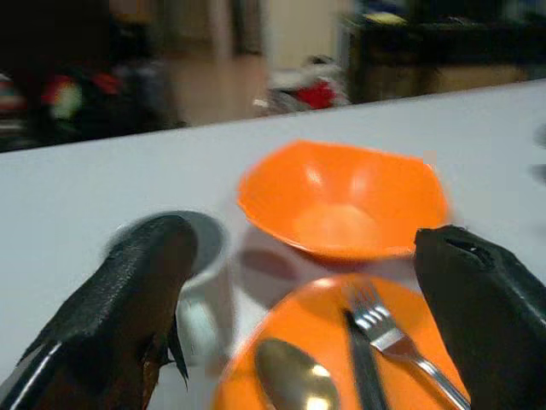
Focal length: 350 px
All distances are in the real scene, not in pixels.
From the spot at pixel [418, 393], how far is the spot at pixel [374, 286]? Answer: 8.0 cm.
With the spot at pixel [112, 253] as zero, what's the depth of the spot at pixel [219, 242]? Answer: 16.7 cm.
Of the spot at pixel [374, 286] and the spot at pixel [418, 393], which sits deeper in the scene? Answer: The spot at pixel [374, 286].
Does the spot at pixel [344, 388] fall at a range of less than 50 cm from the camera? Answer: Yes.
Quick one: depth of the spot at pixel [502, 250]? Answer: 7.3 cm.
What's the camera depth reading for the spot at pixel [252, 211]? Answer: 30.5 cm.
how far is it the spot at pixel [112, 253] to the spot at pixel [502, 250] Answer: 8.2 cm.
